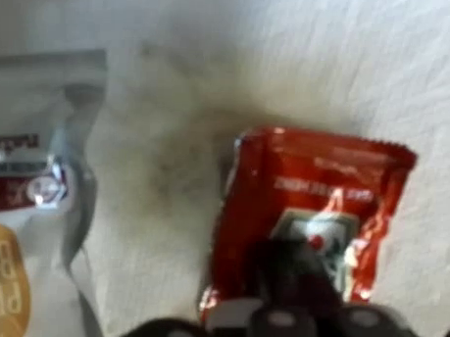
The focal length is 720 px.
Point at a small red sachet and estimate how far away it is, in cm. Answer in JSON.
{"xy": [319, 181], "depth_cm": 15.3}
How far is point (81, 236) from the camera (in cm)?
15.8
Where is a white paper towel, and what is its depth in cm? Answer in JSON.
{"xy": [388, 20], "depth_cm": 15.0}
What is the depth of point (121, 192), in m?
0.16
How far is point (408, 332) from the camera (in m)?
0.13
